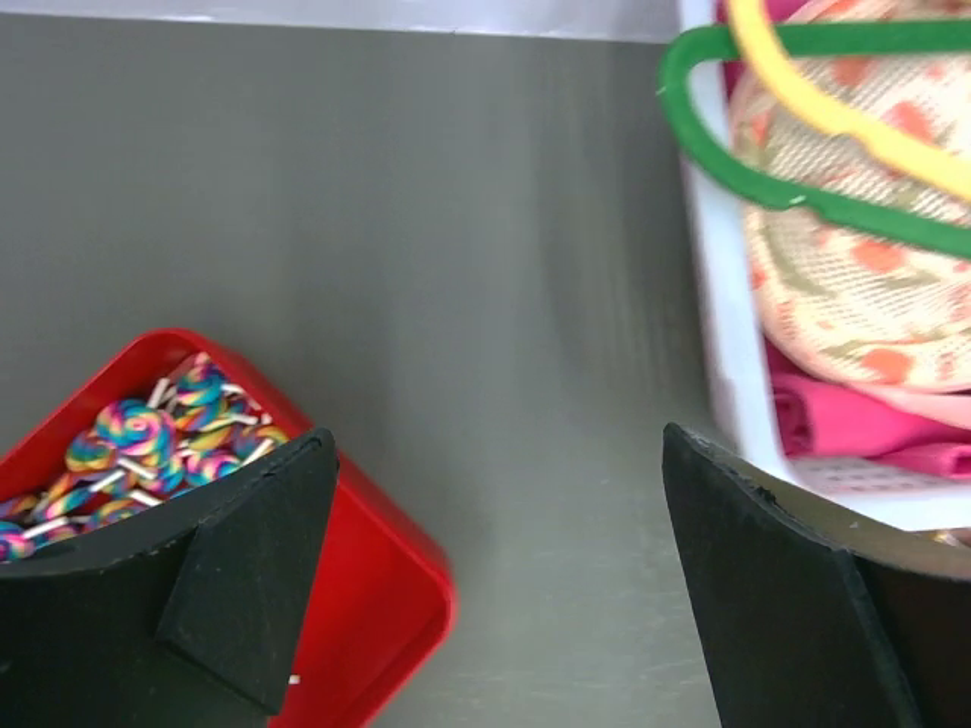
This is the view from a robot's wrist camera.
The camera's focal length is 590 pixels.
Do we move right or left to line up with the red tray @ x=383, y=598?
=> left
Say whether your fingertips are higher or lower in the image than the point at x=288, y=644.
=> higher
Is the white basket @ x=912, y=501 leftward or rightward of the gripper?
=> right
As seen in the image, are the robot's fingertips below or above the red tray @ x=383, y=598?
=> above
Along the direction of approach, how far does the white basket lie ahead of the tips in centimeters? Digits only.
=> 2.6
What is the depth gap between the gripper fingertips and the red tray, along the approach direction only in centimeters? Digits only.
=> 2.1
